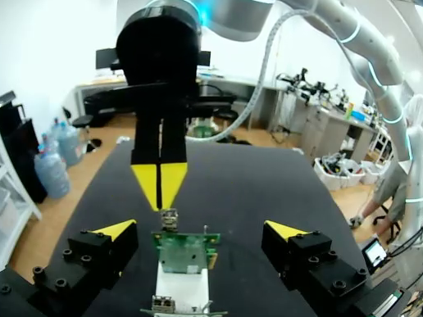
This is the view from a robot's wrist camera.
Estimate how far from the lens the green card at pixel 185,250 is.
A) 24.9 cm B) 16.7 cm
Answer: B)
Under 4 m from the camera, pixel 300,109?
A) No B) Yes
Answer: B)
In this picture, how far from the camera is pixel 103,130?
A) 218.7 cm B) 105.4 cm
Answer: A)
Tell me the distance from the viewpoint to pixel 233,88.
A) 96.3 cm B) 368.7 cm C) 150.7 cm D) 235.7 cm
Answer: D)
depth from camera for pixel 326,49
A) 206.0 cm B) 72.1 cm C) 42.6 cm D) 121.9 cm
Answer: A)
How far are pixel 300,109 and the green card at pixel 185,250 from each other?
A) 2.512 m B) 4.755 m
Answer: A)
